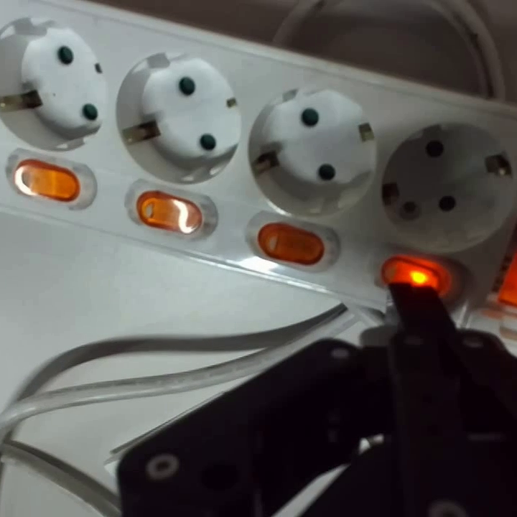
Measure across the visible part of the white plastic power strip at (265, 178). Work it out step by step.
Actual size ~ 7.2 cm
Endpoints: (243, 270), (296, 54)
Apparent size = sqrt((296 - 243)**2 + (270 - 54)**2) = 222 px
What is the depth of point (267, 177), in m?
0.172
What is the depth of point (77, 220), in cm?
18.2
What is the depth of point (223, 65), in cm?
15.5
